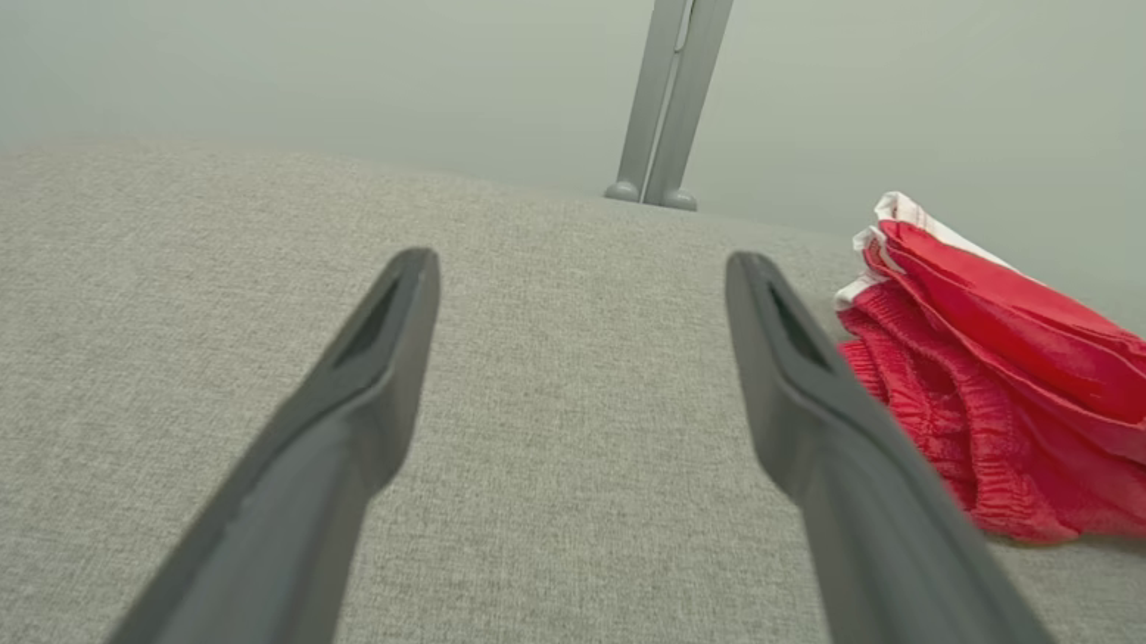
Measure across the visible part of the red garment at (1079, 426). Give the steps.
Actual size ≈ 8.4 cm
Edges: (1016, 540), (1131, 333)
Size in the image = √((1131 − 1016)² + (540 − 333)²) = 237 px
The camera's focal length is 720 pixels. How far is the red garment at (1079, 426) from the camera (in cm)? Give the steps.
Distance from the camera = focal length × actual size / size in the image = 720 × 8.4 / 237 = 25.5 cm
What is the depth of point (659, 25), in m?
0.73
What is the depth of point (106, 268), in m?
0.32
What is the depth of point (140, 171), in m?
0.41
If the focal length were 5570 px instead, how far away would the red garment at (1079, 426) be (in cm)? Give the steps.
Distance from the camera = focal length × actual size / size in the image = 5570 × 8.4 / 237 = 197.4 cm
